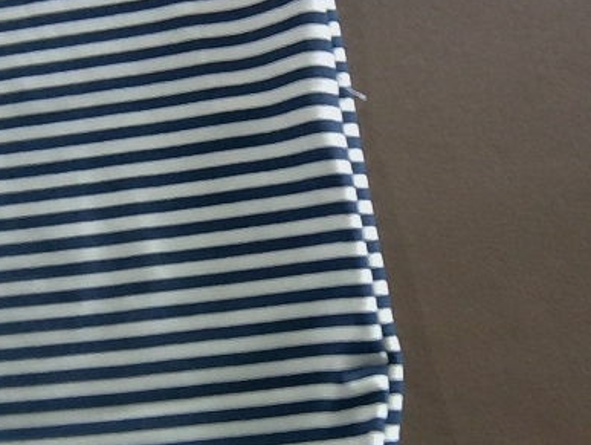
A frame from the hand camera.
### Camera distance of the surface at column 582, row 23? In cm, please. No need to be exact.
17

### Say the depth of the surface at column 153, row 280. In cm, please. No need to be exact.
17

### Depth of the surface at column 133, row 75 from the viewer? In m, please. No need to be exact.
0.18

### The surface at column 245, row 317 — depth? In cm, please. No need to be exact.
17

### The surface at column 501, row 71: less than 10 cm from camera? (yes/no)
No

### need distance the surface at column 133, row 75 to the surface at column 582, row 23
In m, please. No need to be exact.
0.11

